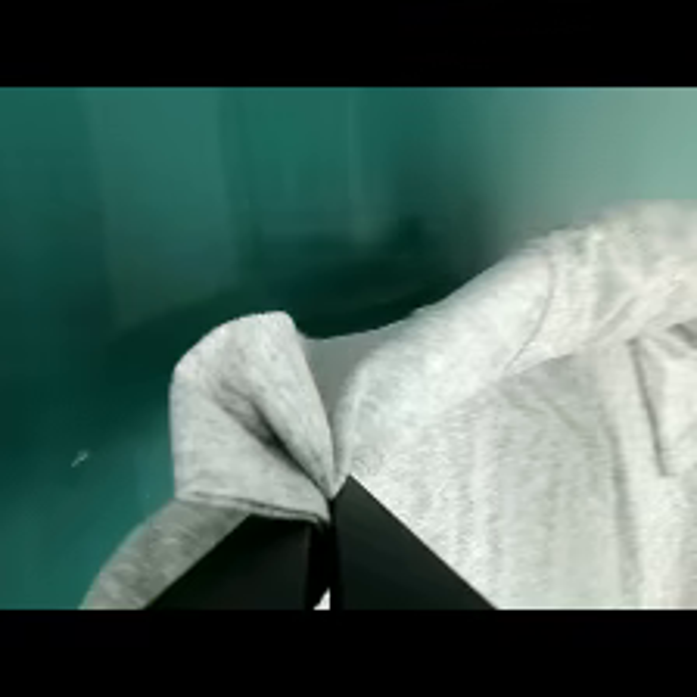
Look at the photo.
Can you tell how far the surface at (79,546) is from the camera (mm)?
Somewhere near 272 millimeters.
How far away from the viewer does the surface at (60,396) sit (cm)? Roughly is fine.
Depth: 27 centimeters.
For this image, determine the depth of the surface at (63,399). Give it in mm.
It's 268 millimeters away.
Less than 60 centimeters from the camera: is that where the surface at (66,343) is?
Yes
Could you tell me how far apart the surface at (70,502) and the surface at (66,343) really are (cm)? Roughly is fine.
My estimate is 6 centimeters.
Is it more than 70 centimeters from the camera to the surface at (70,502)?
No
